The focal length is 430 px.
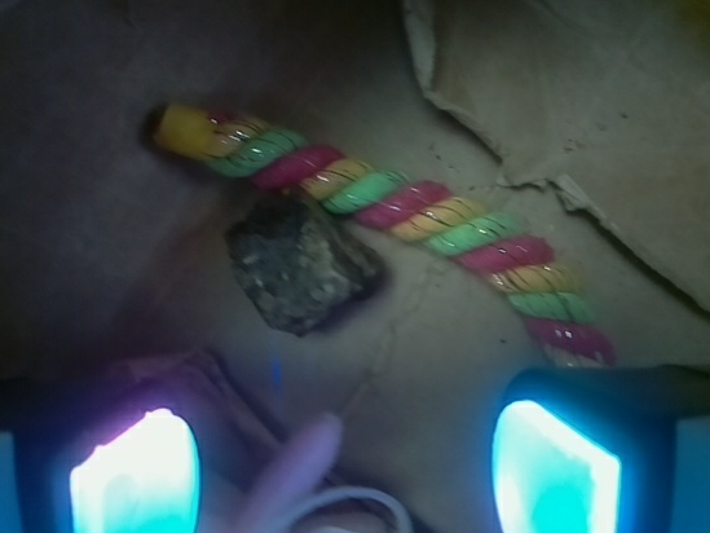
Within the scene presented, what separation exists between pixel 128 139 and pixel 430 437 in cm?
11.7

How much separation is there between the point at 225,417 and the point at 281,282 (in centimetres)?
4.3

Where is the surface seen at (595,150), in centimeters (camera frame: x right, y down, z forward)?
(7.8, -3.7, 13.8)

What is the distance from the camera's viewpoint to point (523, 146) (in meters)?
0.133

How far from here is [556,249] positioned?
0.440ft

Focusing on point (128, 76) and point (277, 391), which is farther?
point (277, 391)

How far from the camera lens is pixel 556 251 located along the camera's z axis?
134mm

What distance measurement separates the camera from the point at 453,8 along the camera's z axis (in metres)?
0.137

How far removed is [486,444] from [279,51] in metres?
0.133

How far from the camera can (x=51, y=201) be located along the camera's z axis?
96mm

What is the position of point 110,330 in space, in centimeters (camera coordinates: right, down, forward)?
(-7.0, 1.9, 11.8)

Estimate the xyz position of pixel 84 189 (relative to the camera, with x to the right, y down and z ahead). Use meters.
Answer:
(-0.068, -0.019, 0.102)

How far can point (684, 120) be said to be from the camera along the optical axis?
0.138 m

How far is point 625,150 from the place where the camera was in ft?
0.453

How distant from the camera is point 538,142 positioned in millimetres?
135

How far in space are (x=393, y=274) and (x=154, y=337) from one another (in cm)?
7.3

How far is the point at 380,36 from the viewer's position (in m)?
0.139

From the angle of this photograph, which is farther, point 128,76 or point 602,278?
point 602,278

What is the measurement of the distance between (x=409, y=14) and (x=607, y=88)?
0.074 meters

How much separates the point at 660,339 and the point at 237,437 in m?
0.128
